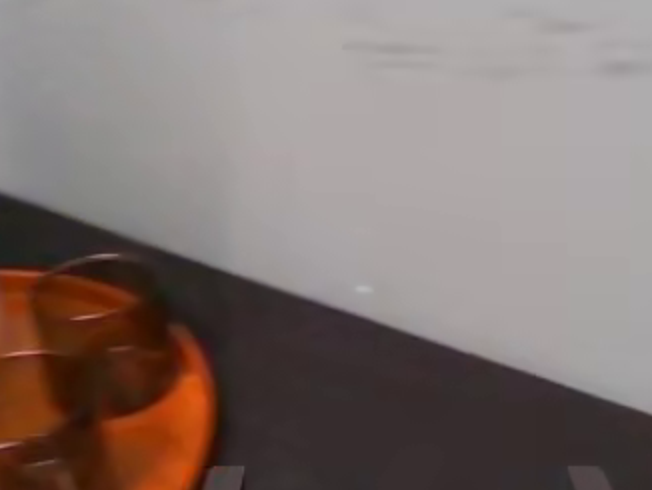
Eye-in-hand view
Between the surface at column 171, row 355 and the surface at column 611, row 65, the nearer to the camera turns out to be the surface at column 611, row 65.
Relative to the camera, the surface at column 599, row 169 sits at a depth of 374 mm.
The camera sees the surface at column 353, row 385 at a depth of 429 mm.
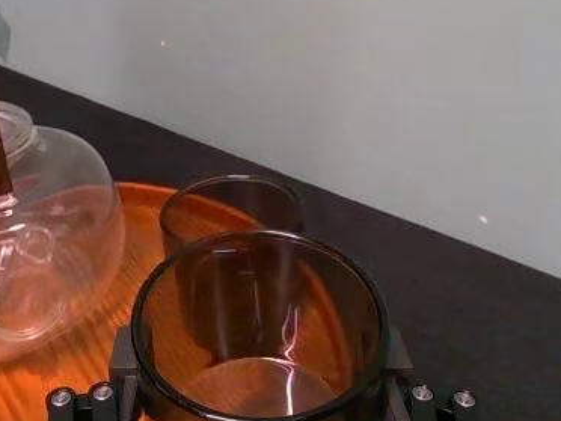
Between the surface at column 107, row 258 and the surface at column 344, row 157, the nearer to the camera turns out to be the surface at column 107, row 258.
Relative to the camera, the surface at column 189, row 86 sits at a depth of 512 mm.
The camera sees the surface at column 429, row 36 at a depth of 342 mm.
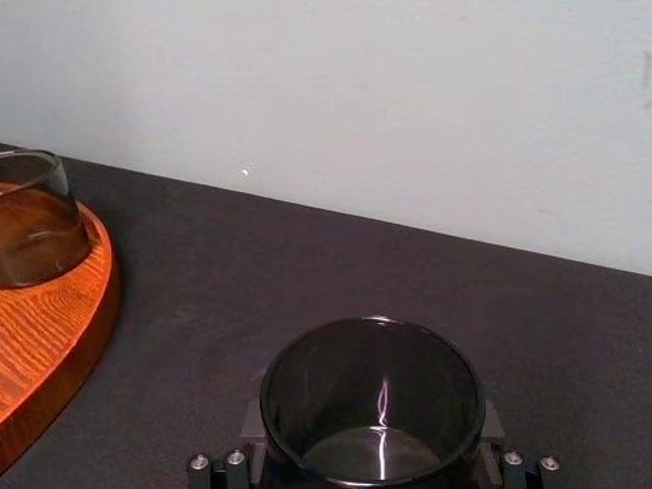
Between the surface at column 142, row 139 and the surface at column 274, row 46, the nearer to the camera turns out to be the surface at column 274, row 46.
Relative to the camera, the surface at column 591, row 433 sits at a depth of 205 mm.
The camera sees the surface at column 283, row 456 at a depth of 152 mm.
